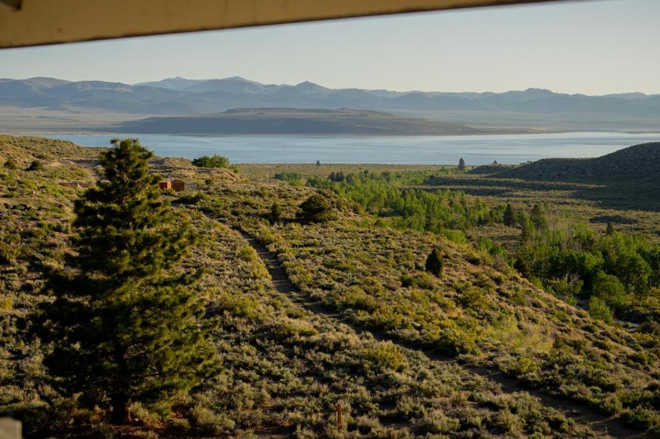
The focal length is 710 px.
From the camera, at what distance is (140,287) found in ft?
51.4

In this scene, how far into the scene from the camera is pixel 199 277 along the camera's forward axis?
15842 millimetres

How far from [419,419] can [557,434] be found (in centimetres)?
360

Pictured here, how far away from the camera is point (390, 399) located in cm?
1822

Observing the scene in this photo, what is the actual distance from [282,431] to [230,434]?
1140mm

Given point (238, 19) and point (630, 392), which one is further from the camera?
point (630, 392)

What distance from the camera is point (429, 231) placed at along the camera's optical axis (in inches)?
2959

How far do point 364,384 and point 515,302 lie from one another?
2085cm

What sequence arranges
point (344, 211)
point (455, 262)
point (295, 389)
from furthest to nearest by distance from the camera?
point (344, 211)
point (455, 262)
point (295, 389)

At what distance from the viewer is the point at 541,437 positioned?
17.0 meters

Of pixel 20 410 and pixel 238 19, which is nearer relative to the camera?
pixel 238 19

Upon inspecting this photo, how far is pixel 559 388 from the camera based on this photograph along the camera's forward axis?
69.7 ft

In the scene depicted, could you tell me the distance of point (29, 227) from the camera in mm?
30053

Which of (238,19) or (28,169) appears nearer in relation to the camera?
(238,19)

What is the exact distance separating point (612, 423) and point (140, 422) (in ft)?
41.2

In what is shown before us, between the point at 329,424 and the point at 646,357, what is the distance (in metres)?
21.0

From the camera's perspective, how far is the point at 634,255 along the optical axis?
6276 centimetres

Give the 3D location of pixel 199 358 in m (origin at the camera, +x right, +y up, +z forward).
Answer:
(-2.89, -3.09, 15.97)

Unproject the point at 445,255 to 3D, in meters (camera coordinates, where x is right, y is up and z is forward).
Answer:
(7.07, -2.18, 43.28)

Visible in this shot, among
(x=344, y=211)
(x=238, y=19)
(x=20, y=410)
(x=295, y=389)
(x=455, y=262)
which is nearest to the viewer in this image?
(x=238, y=19)

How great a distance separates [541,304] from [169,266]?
28396 millimetres

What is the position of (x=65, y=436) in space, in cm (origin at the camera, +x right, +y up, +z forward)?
(-542, -445, 1486)

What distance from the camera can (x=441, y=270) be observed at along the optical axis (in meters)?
37.7
